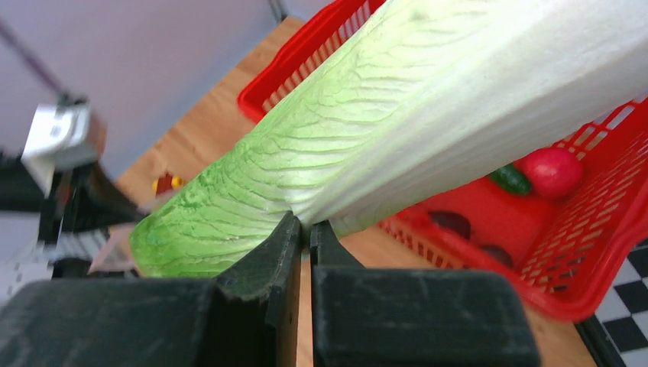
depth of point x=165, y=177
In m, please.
0.700 m
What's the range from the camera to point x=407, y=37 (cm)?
11.0 cm
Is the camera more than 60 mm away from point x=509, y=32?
yes
